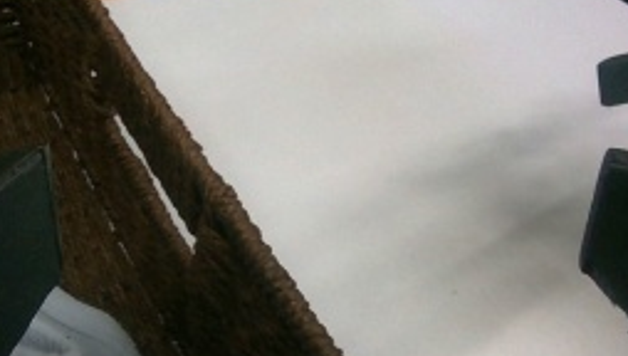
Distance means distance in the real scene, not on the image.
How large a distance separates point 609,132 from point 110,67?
0.375 meters

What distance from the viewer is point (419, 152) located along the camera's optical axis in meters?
0.358

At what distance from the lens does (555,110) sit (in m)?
0.422

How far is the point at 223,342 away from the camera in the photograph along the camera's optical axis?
7.18 inches

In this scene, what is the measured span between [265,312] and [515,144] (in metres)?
0.291

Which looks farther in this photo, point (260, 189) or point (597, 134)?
point (597, 134)

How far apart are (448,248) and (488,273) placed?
0.080ft

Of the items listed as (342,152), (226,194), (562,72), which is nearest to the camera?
(226,194)

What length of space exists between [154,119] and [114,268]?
0.114 meters

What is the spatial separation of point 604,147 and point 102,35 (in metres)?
0.363

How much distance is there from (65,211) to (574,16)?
0.497 metres

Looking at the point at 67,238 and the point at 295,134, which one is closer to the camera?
the point at 67,238

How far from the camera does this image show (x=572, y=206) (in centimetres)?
35.8

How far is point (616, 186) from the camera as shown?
0.084 metres

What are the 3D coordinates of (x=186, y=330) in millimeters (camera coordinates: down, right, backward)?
(61, -52, -217)

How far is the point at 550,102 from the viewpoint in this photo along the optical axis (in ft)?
1.402

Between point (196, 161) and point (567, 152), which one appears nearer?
point (196, 161)

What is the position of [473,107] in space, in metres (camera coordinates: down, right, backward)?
(-0.052, 0.116, -0.403)

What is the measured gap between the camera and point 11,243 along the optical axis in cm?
7.2

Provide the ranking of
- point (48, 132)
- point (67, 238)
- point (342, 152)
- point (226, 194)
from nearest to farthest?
1. point (226, 194)
2. point (67, 238)
3. point (48, 132)
4. point (342, 152)

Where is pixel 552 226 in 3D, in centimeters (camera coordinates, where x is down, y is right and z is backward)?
(2.9, 14.5, -34.2)

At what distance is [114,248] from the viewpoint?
258 mm

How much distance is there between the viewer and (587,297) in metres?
0.313
